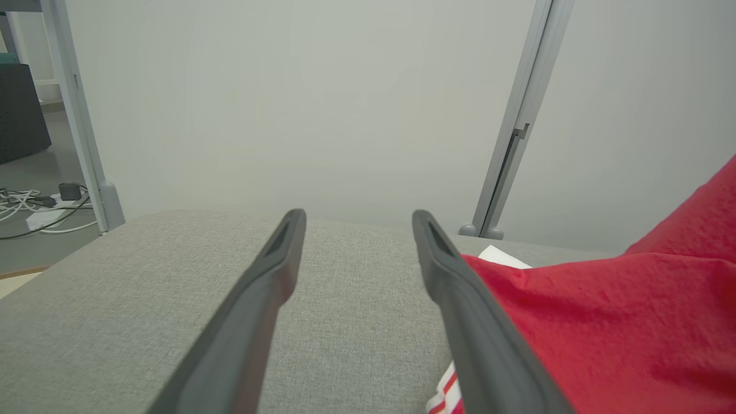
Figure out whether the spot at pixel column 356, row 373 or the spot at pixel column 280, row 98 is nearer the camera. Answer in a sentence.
The spot at pixel column 356, row 373 sits closer.
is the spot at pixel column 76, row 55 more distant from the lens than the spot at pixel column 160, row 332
Yes
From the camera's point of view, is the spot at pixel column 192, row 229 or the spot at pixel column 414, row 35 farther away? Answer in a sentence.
The spot at pixel column 414, row 35 is deeper.
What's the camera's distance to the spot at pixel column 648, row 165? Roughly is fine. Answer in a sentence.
It's about 24 inches away.
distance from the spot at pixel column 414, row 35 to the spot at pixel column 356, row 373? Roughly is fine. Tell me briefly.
23 inches or so.
